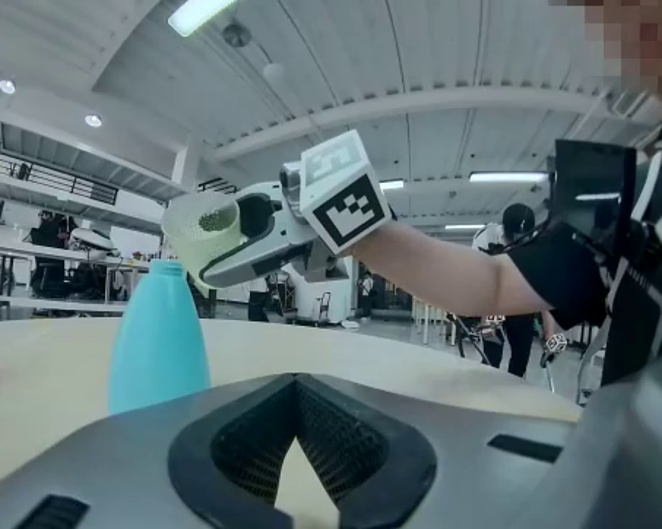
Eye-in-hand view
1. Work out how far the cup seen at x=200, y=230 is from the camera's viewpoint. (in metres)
0.198 m
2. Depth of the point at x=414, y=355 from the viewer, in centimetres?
43.6 cm
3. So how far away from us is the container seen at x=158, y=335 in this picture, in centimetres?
10.5 cm
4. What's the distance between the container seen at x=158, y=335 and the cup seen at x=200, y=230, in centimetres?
12.5 cm
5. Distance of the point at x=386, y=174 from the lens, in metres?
3.639 m
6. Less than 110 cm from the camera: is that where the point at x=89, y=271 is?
Nope
